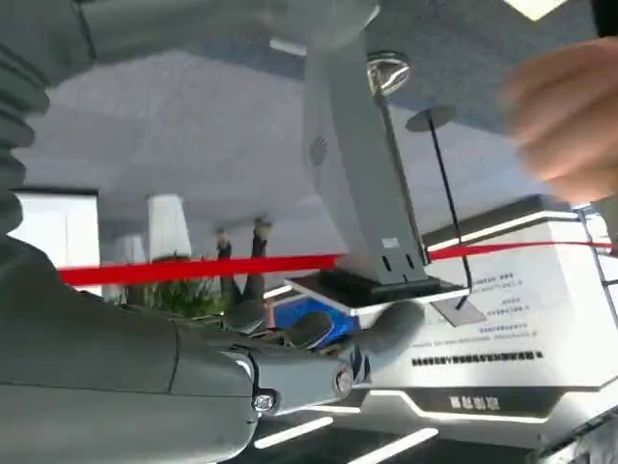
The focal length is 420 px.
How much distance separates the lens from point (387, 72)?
181.4 cm

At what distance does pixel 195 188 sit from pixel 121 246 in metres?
1.247

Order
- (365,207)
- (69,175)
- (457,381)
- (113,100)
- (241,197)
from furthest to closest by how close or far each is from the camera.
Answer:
1. (457,381)
2. (241,197)
3. (69,175)
4. (113,100)
5. (365,207)

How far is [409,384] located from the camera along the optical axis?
18.574 ft

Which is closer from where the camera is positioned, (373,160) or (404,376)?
(373,160)

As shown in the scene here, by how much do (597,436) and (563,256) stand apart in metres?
2.343

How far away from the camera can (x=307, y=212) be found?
11.938 ft

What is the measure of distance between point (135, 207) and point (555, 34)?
261.5 centimetres

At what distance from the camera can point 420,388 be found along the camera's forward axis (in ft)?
18.136

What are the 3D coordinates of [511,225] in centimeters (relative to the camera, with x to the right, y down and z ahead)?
(222.9, -6.8, 464.0)

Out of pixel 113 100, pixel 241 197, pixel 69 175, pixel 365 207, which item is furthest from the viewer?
pixel 241 197

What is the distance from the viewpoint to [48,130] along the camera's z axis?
1.828 metres

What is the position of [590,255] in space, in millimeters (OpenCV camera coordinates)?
(3124, 265, 4667)

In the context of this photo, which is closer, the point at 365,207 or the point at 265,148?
the point at 365,207

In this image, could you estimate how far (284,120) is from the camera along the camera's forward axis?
210.3cm

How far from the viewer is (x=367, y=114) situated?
4.418 ft

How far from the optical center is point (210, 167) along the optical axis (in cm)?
249.1

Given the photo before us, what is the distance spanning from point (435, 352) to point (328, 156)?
15.449 ft

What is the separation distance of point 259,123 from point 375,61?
0.654 m

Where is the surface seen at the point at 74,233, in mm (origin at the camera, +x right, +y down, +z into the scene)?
(-1378, 9, 2416)

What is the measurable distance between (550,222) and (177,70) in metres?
4.184

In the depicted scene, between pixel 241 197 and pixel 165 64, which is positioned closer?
pixel 165 64

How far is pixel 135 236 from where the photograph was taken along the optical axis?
356.6 cm
